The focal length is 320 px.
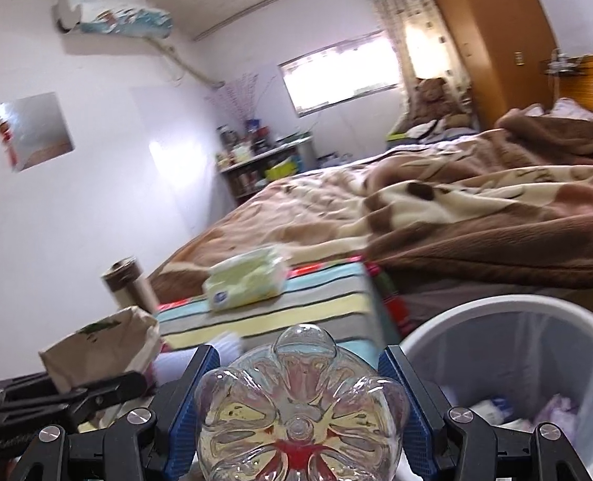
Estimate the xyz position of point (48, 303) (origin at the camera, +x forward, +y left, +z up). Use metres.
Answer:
(1.109, 1.100, -0.247)

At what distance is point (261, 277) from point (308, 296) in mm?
82

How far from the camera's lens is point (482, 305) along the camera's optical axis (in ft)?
0.987

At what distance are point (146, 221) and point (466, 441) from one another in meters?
1.977

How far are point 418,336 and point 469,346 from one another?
2.86 inches

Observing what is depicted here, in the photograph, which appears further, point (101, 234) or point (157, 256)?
point (157, 256)

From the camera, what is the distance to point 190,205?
220.6 centimetres

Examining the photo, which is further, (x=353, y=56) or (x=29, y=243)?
(x=353, y=56)

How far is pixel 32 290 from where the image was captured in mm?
1048

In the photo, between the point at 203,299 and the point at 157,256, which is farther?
the point at 157,256

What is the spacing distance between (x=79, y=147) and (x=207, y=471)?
6.073ft

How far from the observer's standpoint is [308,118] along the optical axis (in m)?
2.705

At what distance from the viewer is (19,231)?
3.403 ft

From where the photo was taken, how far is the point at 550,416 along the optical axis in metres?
0.215

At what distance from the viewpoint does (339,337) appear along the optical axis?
35.9 centimetres

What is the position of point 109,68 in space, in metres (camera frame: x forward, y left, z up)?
(1.642, 1.204, 1.157)

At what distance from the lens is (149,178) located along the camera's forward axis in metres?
1.879
